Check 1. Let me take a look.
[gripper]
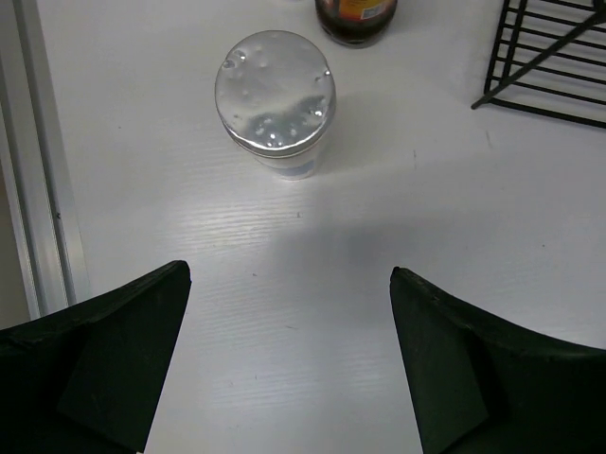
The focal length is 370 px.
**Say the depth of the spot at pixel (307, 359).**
around 32.8 centimetres

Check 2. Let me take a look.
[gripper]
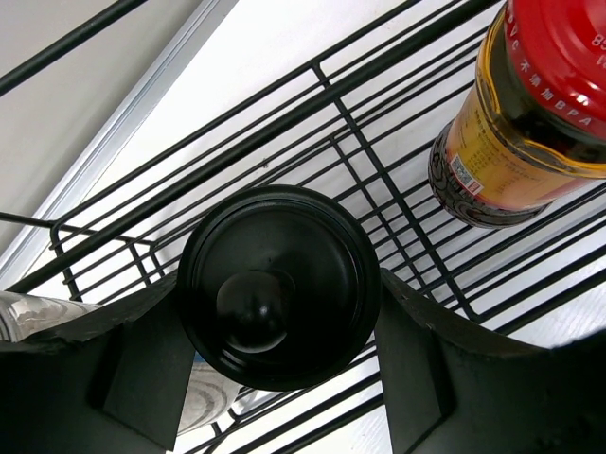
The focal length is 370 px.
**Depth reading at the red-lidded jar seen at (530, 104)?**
around 9.5 centimetres

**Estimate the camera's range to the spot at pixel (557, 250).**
around 32.9 centimetres

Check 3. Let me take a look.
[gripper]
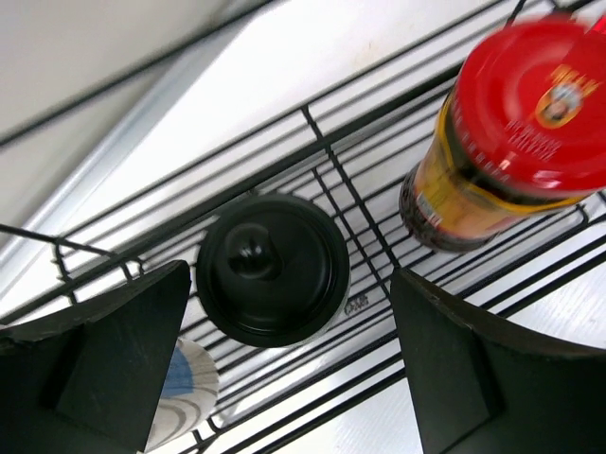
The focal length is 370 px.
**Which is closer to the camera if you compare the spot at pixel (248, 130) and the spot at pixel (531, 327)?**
the spot at pixel (531, 327)

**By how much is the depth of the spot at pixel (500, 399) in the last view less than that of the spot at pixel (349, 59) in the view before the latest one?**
31.9 centimetres

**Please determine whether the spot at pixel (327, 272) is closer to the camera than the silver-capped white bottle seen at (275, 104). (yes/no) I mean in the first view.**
no

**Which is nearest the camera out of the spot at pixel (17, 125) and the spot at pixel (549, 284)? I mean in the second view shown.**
the spot at pixel (549, 284)

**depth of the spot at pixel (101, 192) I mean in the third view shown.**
around 43.2 centimetres

